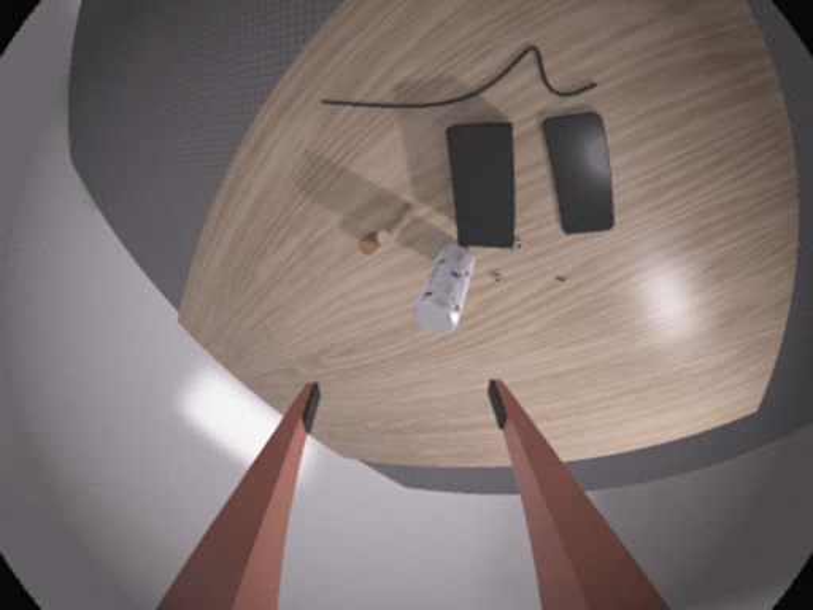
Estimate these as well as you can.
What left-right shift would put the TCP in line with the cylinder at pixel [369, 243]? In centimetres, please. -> 4.7 centimetres left.
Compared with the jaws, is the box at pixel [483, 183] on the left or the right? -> Right.
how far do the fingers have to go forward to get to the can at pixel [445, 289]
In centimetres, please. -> 20.6 centimetres.
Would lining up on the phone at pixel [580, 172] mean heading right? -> Yes.
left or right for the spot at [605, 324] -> Right.
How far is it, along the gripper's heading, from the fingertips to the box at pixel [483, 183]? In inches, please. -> 8.7 inches.
